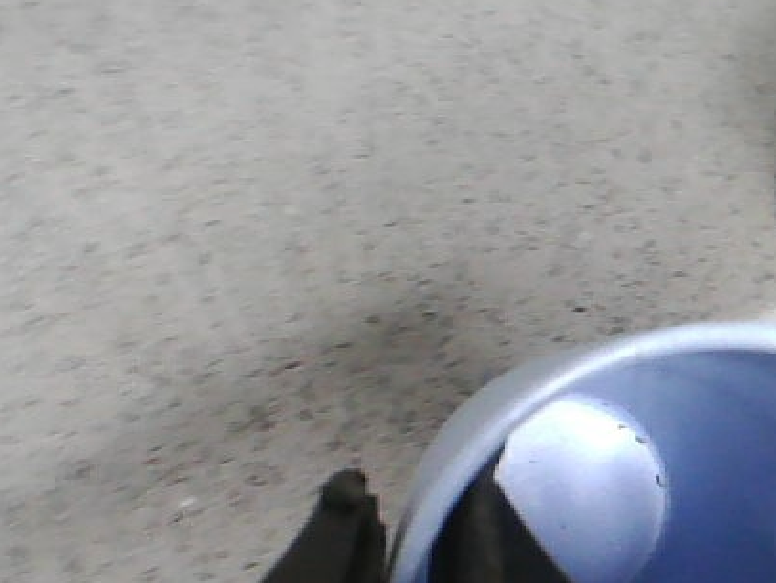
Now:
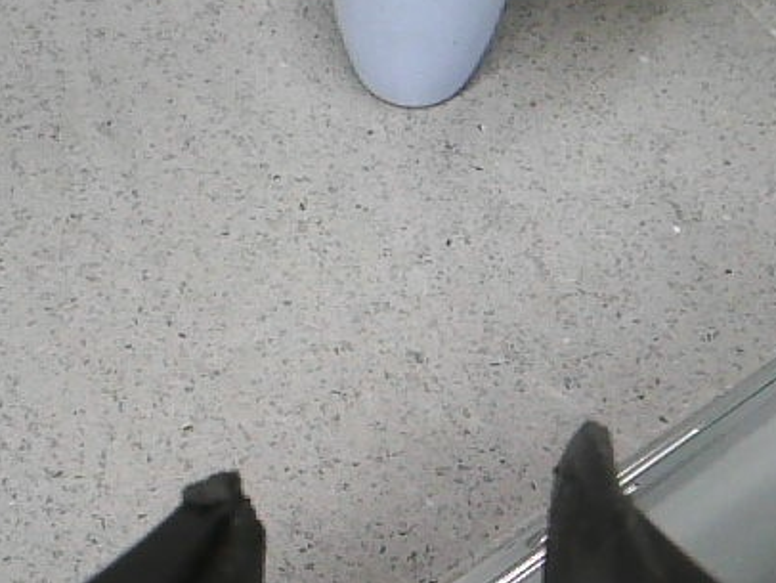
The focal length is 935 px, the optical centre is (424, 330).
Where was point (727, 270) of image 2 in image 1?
out of view
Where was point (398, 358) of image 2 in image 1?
out of view
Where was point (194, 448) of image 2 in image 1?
out of view
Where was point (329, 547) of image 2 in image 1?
out of view
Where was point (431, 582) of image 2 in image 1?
out of view
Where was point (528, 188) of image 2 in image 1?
out of view
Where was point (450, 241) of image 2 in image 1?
out of view
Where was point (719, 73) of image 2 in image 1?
out of view
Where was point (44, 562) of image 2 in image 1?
out of view
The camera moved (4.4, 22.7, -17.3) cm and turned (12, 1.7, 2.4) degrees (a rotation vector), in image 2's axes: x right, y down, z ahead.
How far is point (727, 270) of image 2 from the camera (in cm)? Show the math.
Match in image 1: out of view, so can't triangulate
Depth by eye ≈ 38.4 cm
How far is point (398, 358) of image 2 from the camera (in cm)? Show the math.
Match in image 1: out of view, so can't triangulate
Depth by eye ≈ 36.1 cm
